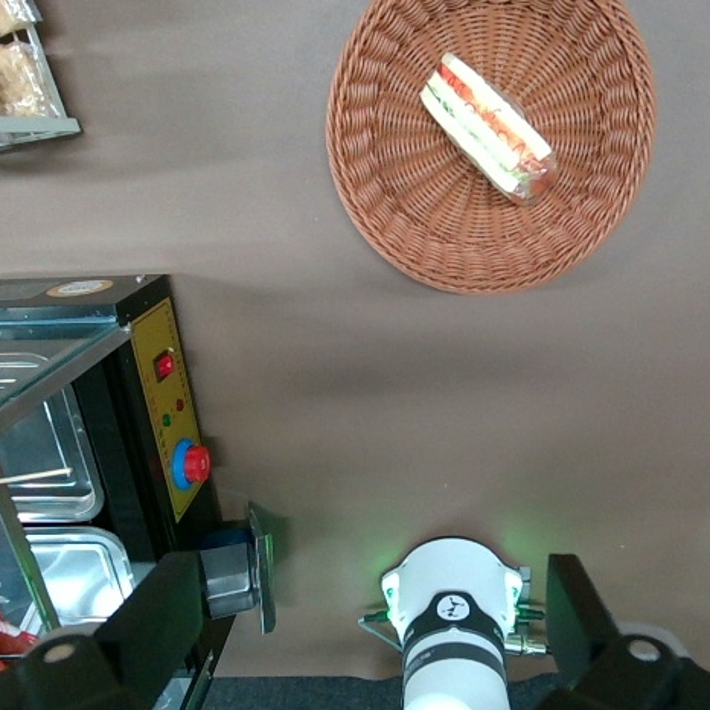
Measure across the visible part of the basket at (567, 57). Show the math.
True size ≈ 29.0 cm
Edge pixels: (328, 146), (649, 146)
Apparent size = 649 - 328 = 321 px
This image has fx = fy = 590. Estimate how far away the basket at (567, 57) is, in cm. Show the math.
Depth = focal length × true size / apparent size = 590 × 29.0 / 321 = 53.3 cm
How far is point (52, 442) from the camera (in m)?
0.602
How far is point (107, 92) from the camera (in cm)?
57.5
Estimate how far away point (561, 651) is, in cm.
13.0
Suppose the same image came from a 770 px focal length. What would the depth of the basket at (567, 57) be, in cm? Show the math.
Depth = focal length × true size / apparent size = 770 × 29.0 / 321 = 69.6 cm
